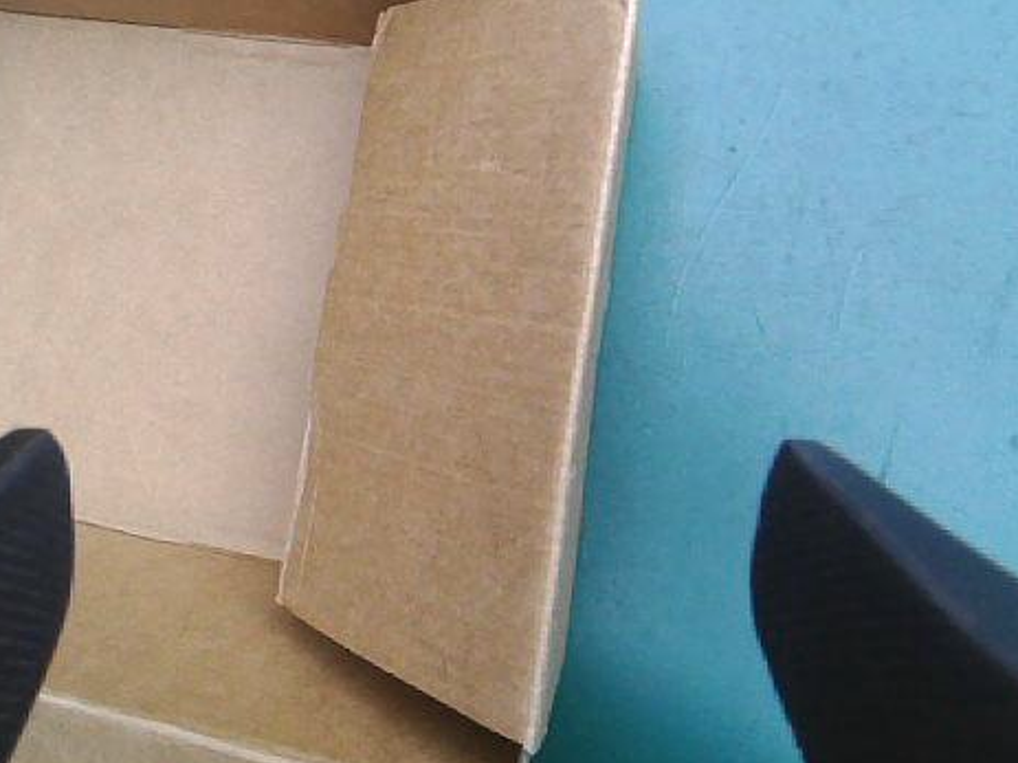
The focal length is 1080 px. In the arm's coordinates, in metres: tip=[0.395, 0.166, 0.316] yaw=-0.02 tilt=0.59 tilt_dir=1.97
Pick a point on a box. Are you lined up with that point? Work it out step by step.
Box: at (196, 166)
Going straight down, the gripper lands at: (545, 467)
Error right in the picture ≈ -0.136 m
Error up in the picture ≈ 0.095 m
Picture right, in the arm's axes = (cos(yaw), sin(yaw)) = (cos(-0.02), sin(-0.02)) = (1.000, -0.020)
Picture up, in the arm's axes = (-sin(yaw), cos(yaw)) = (0.020, 1.000)
Move = error right × picture right + error up × picture up = -0.136 × (1.000, -0.020) + 0.095 × (0.020, 1.000) = (-0.134, 0.098) m
Goal = tip + move = (0.395, 0.166) + (-0.134, 0.098) = (0.261, 0.264) m
Length of the move = √((-0.134)² + 0.098²) = 0.166 m
Lined up (within 0.02 m)? 0.166 ≥ 0.02, so no
